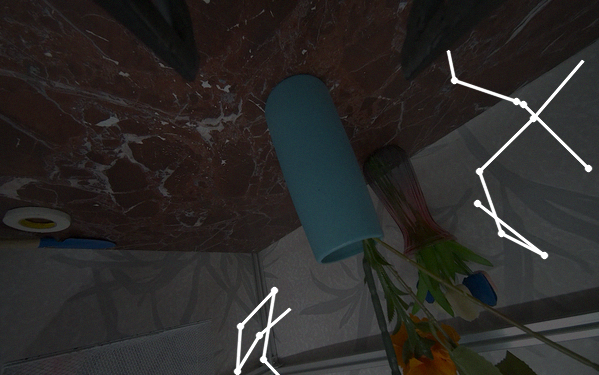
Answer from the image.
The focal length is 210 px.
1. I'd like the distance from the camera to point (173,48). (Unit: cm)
7.5
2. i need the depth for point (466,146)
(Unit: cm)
51.7
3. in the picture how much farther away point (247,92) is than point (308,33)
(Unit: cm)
4.0
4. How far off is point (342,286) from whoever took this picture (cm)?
65.4
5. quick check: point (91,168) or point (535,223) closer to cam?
point (91,168)
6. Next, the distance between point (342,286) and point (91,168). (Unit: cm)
64.0
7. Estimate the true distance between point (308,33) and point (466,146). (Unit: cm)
48.9
